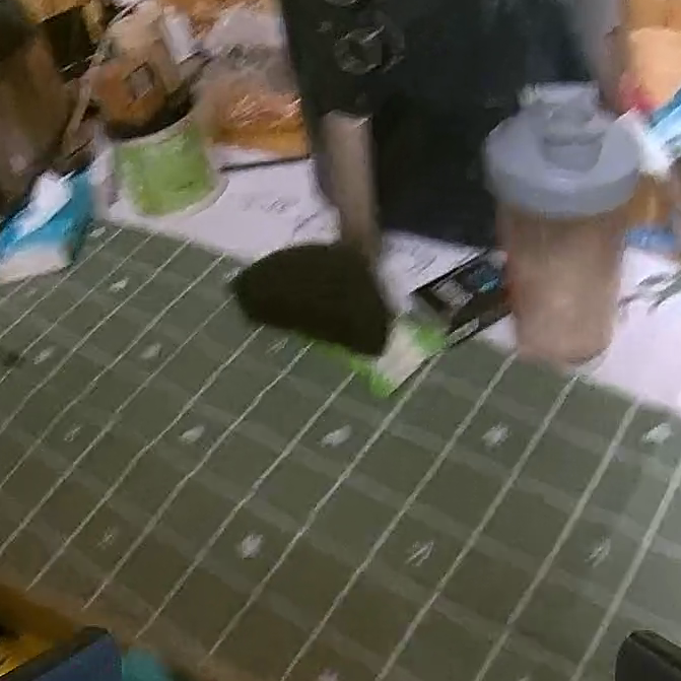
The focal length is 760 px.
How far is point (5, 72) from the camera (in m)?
0.649
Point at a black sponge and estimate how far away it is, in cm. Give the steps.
Pixel: (317, 289)
Edge pixels: (303, 334), (331, 244)
Size in the image = sqrt((331 - 303)**2 + (334 - 244)**2) = 94 px
Physical size ~ 6.6 cm
Distance = focal length * physical size / size in the image = 760 * 6.6 / 94 = 53.4 cm
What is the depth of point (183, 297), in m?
0.615
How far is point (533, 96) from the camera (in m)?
0.381
